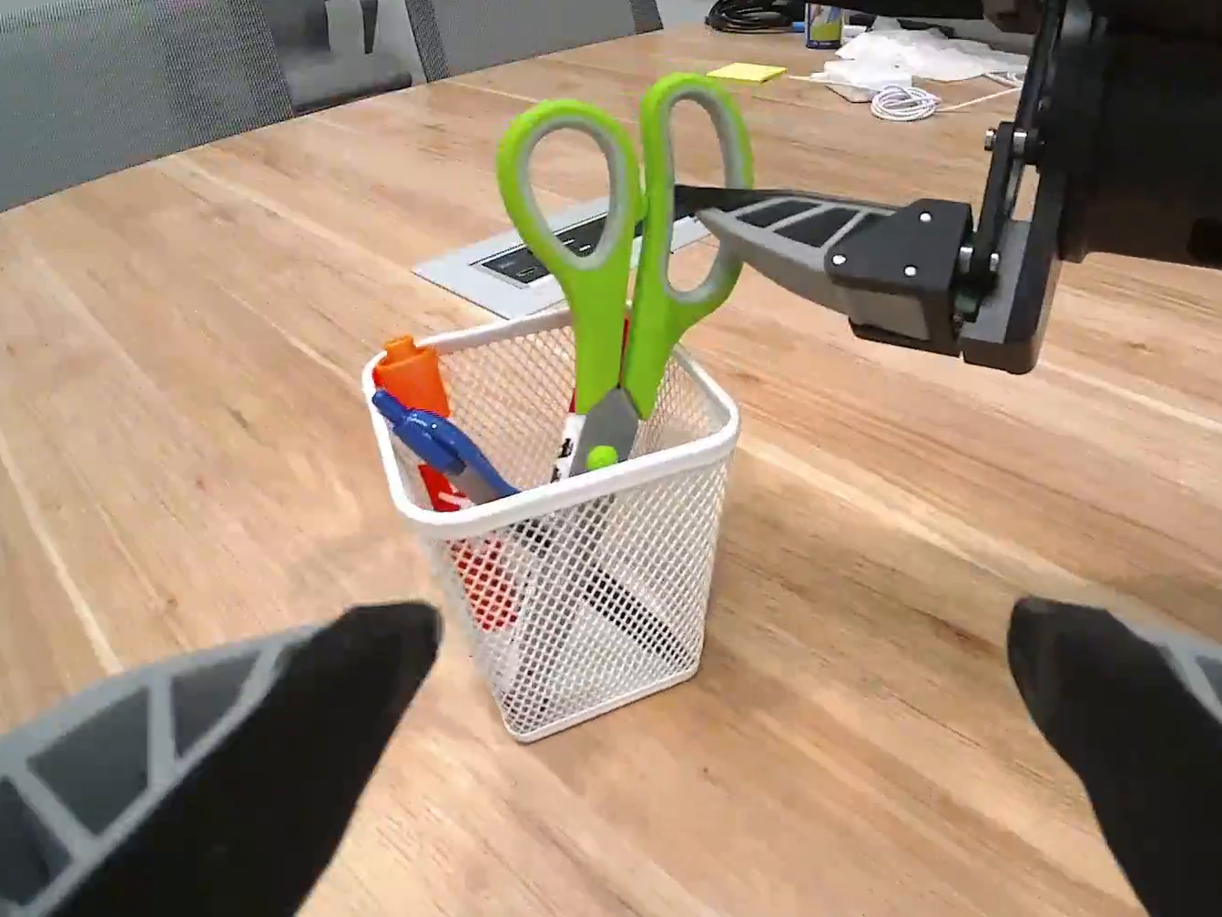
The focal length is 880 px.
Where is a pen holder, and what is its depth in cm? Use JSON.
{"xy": [578, 584], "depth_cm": 25.8}
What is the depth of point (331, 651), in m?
0.09
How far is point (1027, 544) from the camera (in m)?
0.36
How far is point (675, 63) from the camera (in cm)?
116.6
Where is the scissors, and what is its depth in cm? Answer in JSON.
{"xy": [627, 345], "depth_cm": 26.7}
